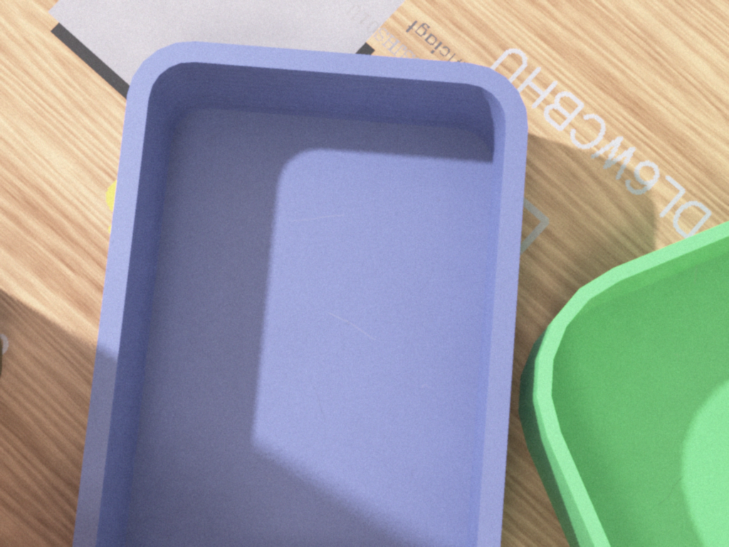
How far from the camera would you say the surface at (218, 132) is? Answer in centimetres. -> approximately 43 centimetres
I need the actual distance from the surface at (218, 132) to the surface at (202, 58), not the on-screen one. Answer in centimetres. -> approximately 4 centimetres
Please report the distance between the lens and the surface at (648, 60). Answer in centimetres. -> approximately 43 centimetres
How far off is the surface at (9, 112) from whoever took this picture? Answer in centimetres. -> approximately 43 centimetres
